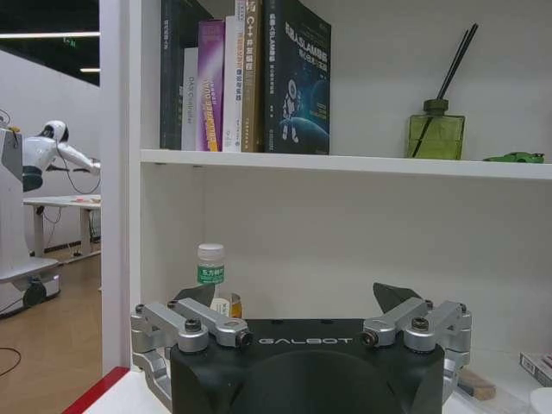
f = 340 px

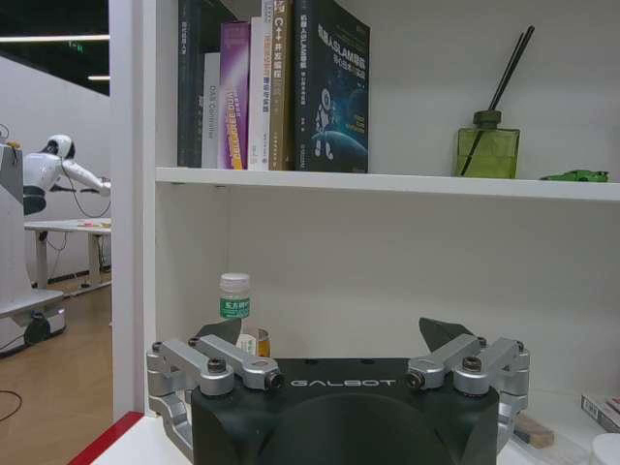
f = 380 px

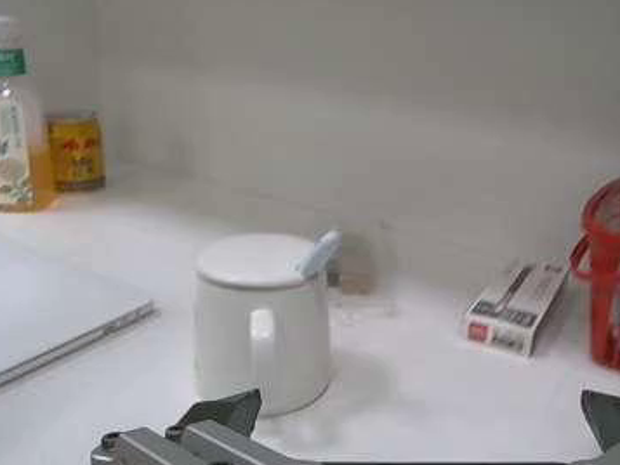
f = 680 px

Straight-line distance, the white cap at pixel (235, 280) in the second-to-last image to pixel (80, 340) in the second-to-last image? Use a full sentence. A string stretched from the white cap at pixel (235, 280) in the second-to-last image to pixel (80, 340) in the second-to-last image would measure 2.690 m.
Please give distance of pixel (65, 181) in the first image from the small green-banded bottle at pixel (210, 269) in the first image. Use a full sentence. As the crow flies, pixel (65, 181) in the first image to the small green-banded bottle at pixel (210, 269) in the first image is 4.517 m.
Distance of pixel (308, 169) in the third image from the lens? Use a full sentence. The distance from the camera to pixel (308, 169) in the third image is 0.806 m.
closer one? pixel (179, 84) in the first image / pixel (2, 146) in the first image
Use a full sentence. Comparing how far pixel (179, 84) in the first image and pixel (2, 146) in the first image are from the camera, the nearer is pixel (179, 84) in the first image.
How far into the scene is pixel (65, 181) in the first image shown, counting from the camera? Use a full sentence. The range from the camera to pixel (65, 181) in the first image shown is 4.207 m.
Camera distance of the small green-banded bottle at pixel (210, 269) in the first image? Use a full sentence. The camera sees the small green-banded bottle at pixel (210, 269) in the first image at a depth of 0.509 m.
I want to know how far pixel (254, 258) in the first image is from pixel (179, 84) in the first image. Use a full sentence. The Euclidean distance from pixel (254, 258) in the first image to pixel (179, 84) in the first image measures 0.366 m.
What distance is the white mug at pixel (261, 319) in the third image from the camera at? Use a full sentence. In camera coordinates, the white mug at pixel (261, 319) in the third image has a depth of 0.402 m.
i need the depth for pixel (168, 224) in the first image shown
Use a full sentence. The picture puts pixel (168, 224) in the first image shown at a depth of 0.579 m.
